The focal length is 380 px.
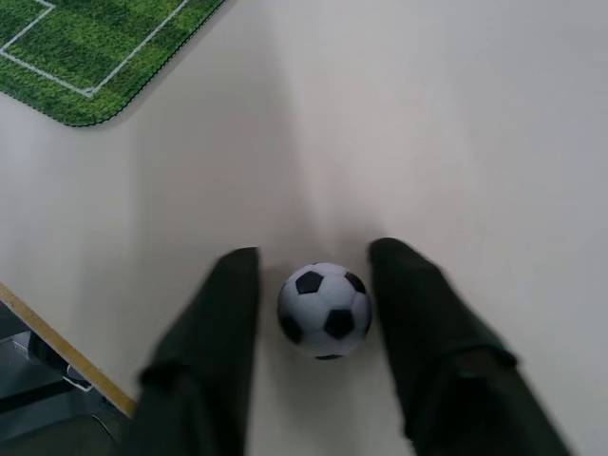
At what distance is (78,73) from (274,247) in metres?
0.101

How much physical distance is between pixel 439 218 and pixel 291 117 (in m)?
0.058

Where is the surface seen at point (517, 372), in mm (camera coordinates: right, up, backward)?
(37, -25, -63)

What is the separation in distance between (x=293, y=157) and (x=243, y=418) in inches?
3.07

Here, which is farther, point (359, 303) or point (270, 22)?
point (270, 22)

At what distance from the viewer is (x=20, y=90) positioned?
0.446ft

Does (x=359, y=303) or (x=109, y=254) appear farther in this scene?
(x=109, y=254)

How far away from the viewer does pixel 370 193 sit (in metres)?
0.113

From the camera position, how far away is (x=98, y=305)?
104mm

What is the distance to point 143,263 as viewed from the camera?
10.8cm

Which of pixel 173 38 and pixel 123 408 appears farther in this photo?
pixel 173 38

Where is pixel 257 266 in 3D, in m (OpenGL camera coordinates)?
(-0.009, -0.009, -0.083)

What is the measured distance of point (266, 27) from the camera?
0.462ft

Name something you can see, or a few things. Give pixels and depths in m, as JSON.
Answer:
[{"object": "soccer ball", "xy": [323, 308], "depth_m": 0.081}]

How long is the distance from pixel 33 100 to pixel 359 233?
4.95 inches

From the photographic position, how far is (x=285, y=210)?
0.115 m

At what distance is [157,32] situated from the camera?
0.143 metres

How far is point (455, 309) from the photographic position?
0.219 feet
